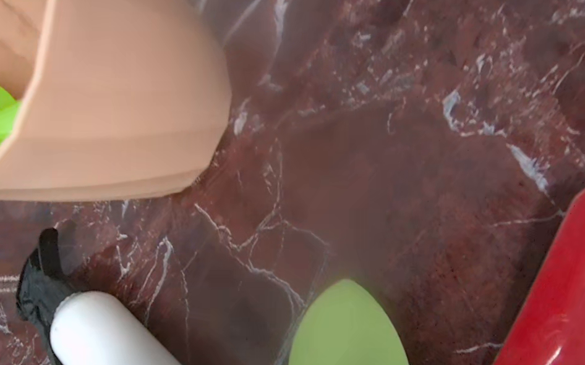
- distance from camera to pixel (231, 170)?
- The camera is 25.1 cm from pixel (231, 170).
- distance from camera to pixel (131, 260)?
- The camera is 27.9 cm from pixel (131, 260).
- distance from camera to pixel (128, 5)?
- The camera is 17.0 cm from pixel (128, 5).
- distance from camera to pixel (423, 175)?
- The camera is 19.9 cm from pixel (423, 175).
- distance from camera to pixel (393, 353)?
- The camera is 17.7 cm from pixel (393, 353).
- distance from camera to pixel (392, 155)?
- The camera is 20.7 cm from pixel (392, 155).
